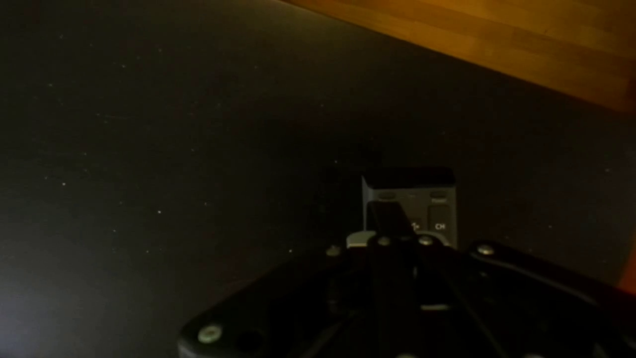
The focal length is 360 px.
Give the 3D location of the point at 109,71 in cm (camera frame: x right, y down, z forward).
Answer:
(-10.9, -5.6, 18.8)

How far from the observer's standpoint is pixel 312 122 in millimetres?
193

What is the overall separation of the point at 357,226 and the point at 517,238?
0.09 meters

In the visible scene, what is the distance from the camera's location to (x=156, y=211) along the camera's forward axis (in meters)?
0.20

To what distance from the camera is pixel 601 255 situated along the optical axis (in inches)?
8.07

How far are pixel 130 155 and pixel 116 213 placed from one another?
0.03 meters

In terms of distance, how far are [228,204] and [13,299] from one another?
0.422 feet

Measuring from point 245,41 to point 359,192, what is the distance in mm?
99

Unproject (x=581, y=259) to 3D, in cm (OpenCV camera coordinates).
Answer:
(14.6, 4.4, 20.5)

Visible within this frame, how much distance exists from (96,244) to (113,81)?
87mm

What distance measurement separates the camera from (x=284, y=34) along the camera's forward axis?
0.618 ft

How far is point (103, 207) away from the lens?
0.640 ft

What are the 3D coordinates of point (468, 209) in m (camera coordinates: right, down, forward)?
(0.082, 0.015, 0.201)

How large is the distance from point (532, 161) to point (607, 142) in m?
0.04

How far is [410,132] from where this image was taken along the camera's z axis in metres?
0.20

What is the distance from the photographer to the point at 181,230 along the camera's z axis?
0.648 feet

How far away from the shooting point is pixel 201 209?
0.20 metres

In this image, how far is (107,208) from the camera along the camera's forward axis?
0.20m
